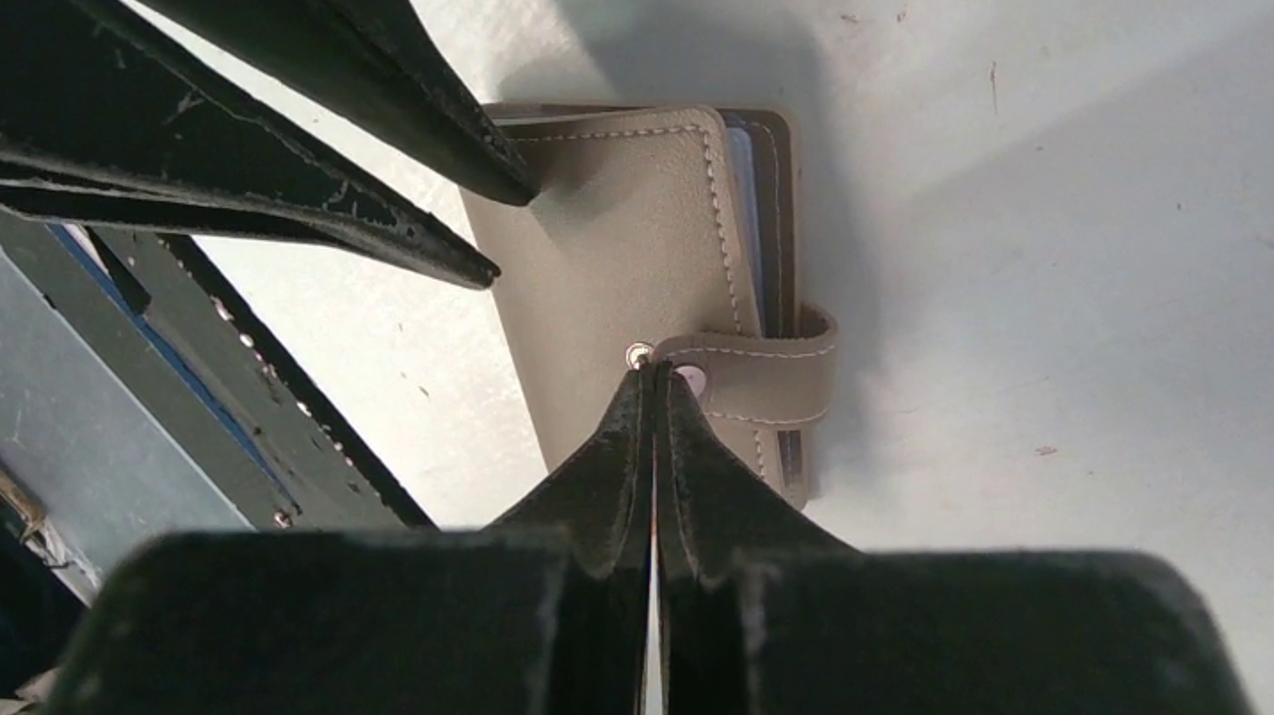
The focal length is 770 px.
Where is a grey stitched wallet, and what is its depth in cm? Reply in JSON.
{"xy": [648, 251], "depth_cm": 14.8}
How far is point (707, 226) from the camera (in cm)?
13.9
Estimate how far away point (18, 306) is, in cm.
37.3
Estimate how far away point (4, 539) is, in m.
0.851
